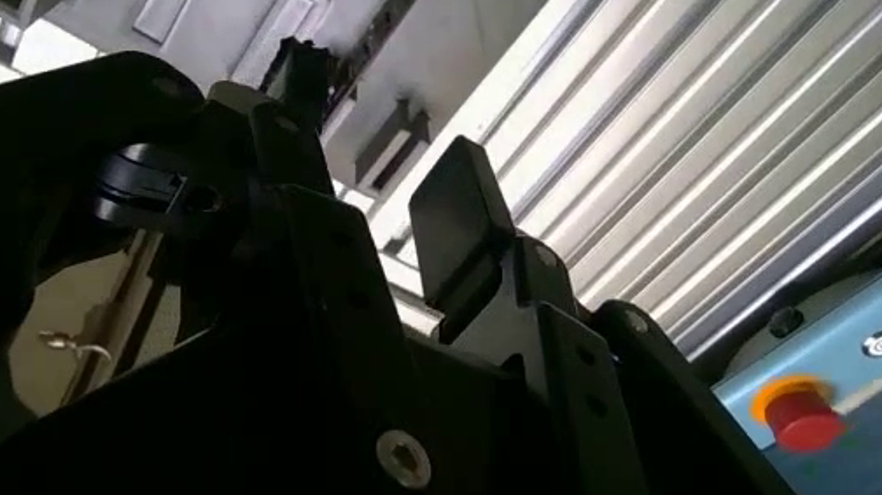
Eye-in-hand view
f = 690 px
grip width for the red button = 2.7 cm
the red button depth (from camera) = 31.2 cm
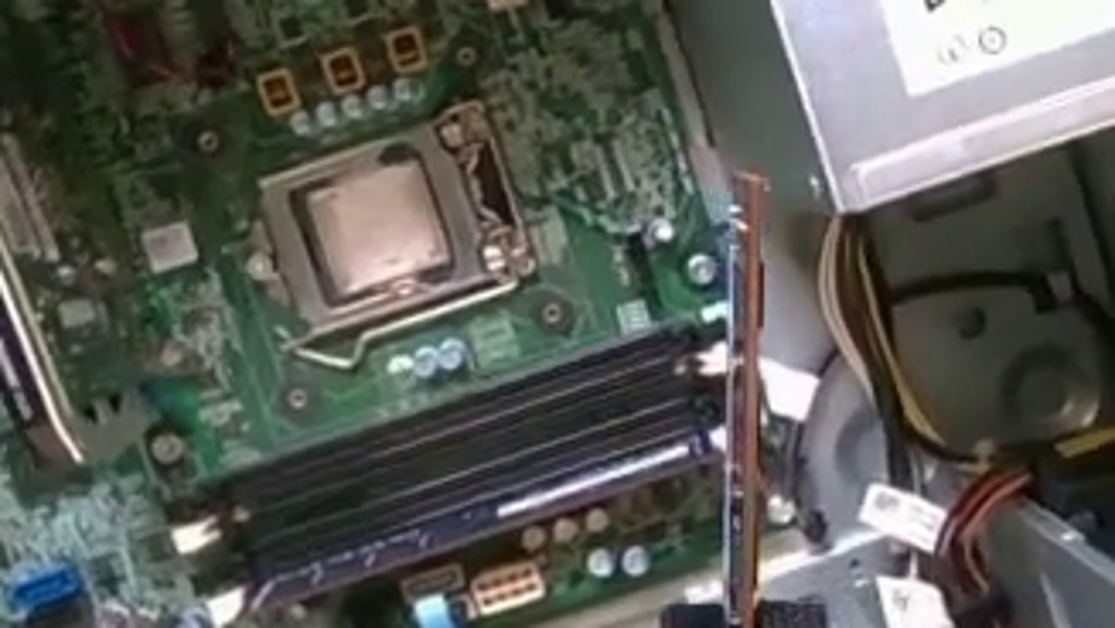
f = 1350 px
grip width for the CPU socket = 6.7 cm
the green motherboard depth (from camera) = 36.6 cm
